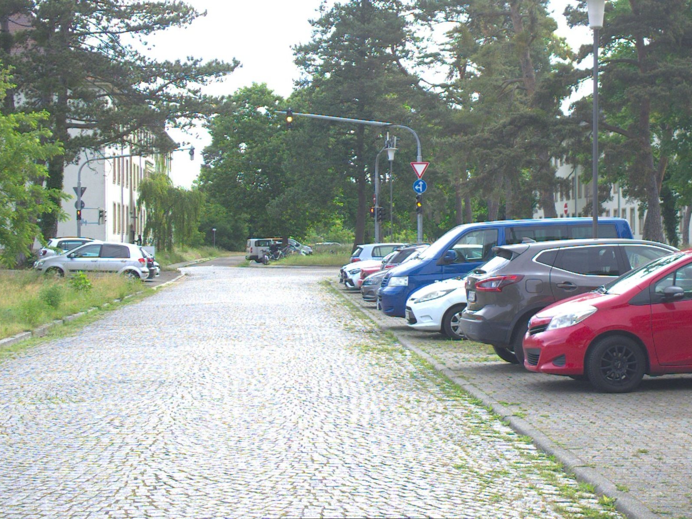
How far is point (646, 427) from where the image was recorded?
12.5 m

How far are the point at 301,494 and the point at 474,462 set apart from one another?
201cm

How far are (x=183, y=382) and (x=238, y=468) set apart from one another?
6.13m

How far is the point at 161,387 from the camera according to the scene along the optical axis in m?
15.4

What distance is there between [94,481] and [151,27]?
205ft

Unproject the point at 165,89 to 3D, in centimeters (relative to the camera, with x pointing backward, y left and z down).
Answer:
(-6963, 848, -791)

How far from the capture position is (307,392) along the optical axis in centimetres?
1486

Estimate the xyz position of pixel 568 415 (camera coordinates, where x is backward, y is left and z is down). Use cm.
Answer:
(-1342, -202, 141)

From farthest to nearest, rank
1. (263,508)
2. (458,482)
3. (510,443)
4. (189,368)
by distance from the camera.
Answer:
(189,368) → (510,443) → (458,482) → (263,508)

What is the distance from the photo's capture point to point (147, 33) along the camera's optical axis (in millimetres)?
72028

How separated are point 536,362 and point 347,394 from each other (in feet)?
8.14

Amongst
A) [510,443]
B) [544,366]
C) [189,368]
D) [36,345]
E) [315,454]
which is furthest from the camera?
[36,345]

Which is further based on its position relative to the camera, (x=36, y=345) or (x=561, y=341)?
(x=36, y=345)

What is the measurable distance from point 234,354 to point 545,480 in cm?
1006

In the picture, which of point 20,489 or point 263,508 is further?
point 20,489

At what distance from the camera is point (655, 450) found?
36.8 feet

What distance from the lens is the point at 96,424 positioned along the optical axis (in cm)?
1228

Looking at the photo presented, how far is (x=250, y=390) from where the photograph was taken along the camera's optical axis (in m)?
14.9

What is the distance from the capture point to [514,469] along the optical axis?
1036 centimetres

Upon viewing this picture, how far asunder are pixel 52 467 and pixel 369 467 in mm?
2102

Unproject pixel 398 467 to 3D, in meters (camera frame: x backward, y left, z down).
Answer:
(-10.04, -0.36, 1.40)

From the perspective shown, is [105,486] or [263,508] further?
[105,486]

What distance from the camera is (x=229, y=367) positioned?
1749 cm
